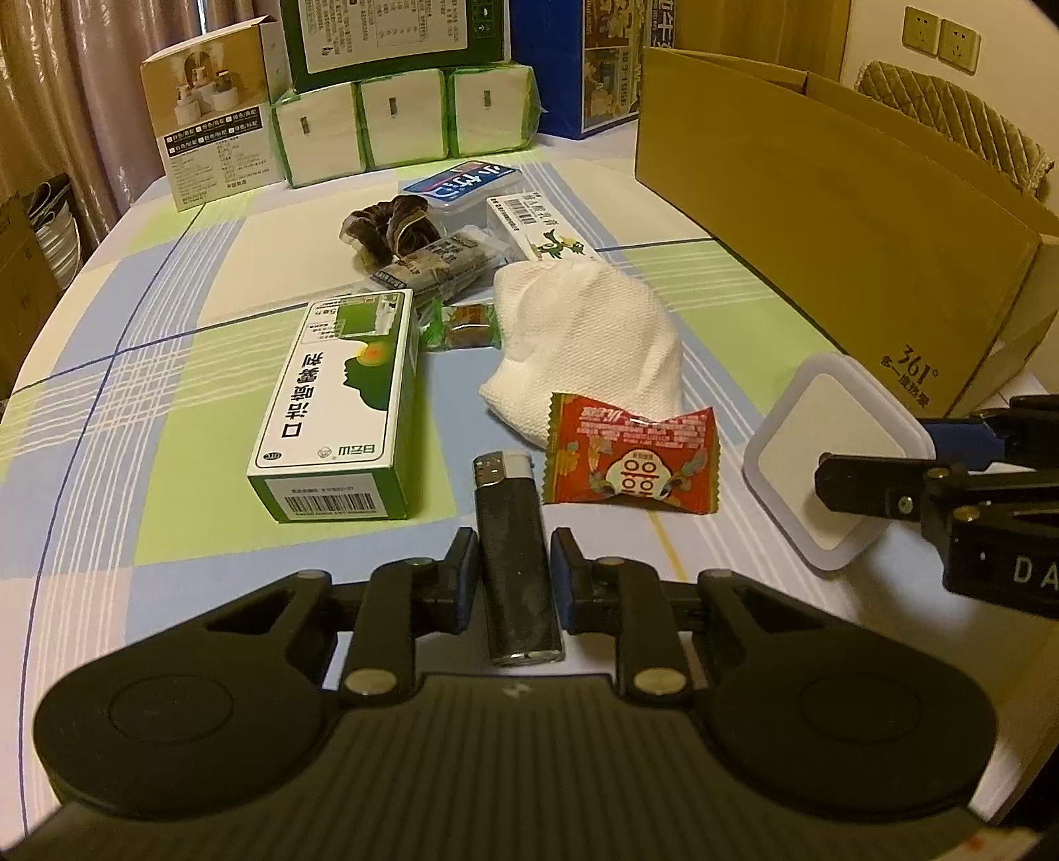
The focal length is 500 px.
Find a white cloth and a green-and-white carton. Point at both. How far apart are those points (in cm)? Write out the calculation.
White cloth: at (582, 327), depth ≈ 19.9 cm
Green-and-white carton: at (332, 450), depth ≈ 16.8 cm
Offset in the image plane ≈ 10.4 cm
Depth offset = 19.9 − 16.8 = 3.1 cm
Total distance = √(offset in the image plane² + depth offset²) = √(10.4² + 3.1²) = 10.9 cm
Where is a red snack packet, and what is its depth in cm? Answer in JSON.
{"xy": [604, 452], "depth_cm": 18.0}
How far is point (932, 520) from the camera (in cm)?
10.1
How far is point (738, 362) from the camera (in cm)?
24.4
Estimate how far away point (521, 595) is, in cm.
14.3
